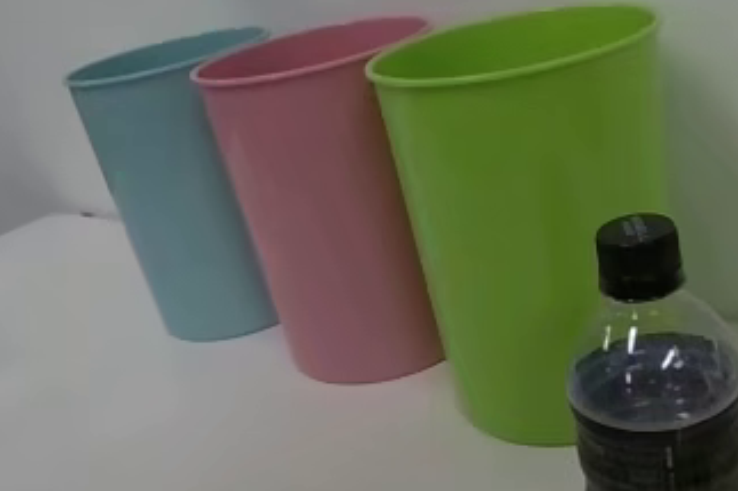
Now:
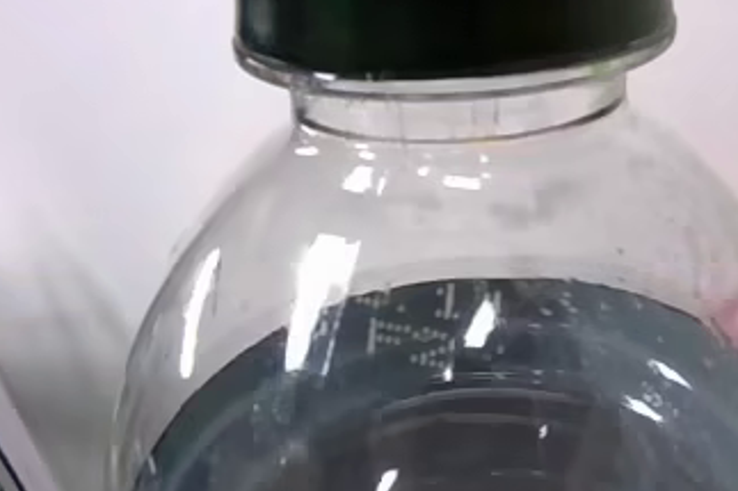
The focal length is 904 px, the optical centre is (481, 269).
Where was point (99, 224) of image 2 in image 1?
out of view
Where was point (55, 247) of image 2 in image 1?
out of view
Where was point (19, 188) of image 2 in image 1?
out of view
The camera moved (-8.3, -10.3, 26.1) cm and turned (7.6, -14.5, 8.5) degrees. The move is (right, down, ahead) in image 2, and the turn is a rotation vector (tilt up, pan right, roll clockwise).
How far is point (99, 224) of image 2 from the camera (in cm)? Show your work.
Match in image 1: out of view, so can't triangulate
Depth ≈ 100.1 cm
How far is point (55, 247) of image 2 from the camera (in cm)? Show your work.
Match in image 1: out of view, so can't triangulate
Depth ≈ 114.7 cm
